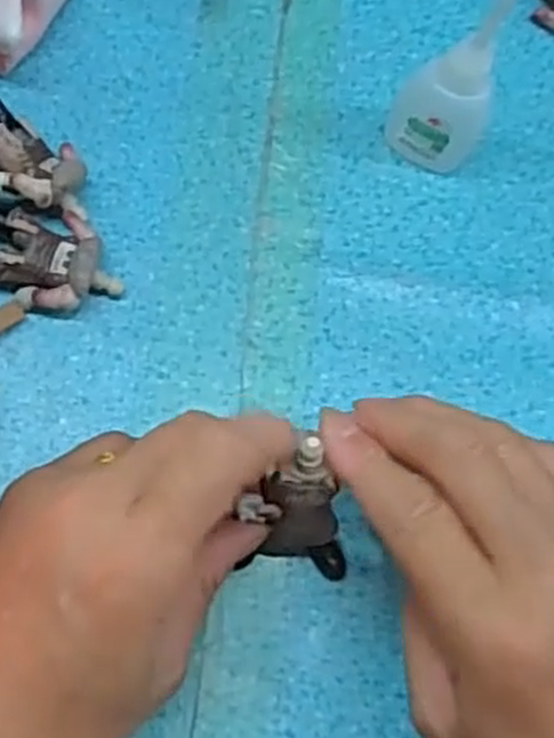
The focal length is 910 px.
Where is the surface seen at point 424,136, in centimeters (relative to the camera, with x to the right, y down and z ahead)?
(5.7, -9.3, 36.2)

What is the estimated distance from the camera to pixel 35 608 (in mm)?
245

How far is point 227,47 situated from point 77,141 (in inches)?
3.17

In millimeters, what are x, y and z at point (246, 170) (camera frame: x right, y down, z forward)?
(-13, -82, 368)

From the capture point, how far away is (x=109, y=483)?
0.825 ft

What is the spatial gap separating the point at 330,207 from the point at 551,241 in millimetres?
88

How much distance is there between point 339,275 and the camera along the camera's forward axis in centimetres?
36.0

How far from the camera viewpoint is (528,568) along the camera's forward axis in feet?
0.859

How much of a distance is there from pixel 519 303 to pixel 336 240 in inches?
2.89

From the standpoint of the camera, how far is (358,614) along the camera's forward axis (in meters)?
0.325

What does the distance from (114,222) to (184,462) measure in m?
0.137

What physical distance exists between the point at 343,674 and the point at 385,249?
0.157 metres

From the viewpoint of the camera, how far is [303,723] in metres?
0.312

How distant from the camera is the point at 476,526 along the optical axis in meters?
0.267

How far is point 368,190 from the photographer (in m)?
0.374

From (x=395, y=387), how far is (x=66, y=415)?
0.402 ft

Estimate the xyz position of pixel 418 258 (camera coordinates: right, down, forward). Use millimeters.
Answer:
(54, -45, 368)

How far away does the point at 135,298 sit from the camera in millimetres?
345

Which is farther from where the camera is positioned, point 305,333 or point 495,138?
point 495,138
